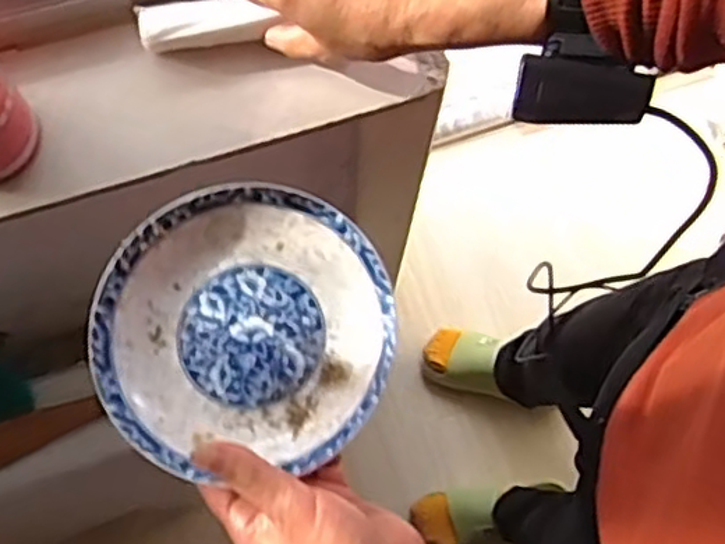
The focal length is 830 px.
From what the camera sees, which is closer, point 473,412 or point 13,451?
point 13,451

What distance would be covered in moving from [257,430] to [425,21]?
9.16 inches

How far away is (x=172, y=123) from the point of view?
1.747 feet

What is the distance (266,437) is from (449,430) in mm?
946

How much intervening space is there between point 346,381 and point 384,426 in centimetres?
91.6

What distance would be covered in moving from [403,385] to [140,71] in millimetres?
889

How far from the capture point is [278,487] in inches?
15.67

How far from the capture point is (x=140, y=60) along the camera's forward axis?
1.759 feet

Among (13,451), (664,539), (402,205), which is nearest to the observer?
(664,539)

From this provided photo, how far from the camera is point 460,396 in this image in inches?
53.02

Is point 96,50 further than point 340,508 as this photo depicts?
Yes

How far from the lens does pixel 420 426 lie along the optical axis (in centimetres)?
134.2

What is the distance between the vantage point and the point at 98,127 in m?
0.532

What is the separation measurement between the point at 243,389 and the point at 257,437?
2.6 cm

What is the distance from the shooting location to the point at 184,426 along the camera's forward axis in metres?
0.435

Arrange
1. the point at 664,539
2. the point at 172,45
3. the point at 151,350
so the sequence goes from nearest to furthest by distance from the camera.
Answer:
the point at 664,539 < the point at 151,350 < the point at 172,45

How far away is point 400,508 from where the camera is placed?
1327 millimetres

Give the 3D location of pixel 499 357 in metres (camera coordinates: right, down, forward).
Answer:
(0.215, 0.135, 1.297)

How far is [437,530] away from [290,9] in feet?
3.269

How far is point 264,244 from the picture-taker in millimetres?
461

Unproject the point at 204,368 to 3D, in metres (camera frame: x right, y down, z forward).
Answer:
(-0.084, 0.051, 0.445)

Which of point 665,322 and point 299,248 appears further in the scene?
point 665,322

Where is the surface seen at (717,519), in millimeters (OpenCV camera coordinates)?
(127, 88, 292)
